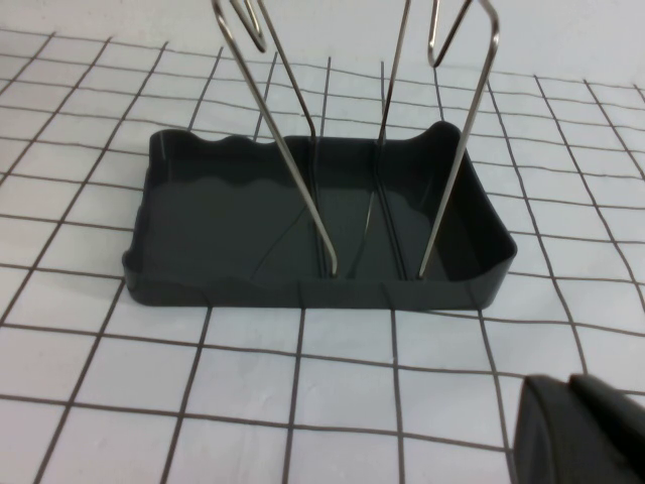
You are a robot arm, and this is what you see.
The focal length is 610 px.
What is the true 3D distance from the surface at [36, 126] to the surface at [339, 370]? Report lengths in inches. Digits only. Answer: 11.3
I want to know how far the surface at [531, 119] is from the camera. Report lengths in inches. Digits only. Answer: 20.5
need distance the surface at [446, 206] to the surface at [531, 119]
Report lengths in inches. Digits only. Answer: 6.5
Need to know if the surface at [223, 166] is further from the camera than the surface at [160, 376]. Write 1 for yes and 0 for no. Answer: 1
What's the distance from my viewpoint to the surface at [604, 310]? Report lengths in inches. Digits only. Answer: 14.4
